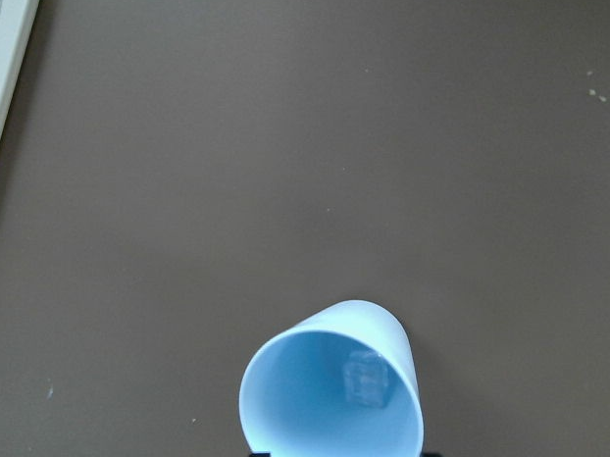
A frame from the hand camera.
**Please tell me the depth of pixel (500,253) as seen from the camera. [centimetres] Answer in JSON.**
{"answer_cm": 24.7}

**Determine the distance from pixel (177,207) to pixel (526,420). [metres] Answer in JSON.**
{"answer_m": 0.245}

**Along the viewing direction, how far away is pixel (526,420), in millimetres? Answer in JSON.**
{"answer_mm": 247}

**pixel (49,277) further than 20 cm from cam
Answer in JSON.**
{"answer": true}

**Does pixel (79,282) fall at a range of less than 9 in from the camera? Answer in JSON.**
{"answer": false}

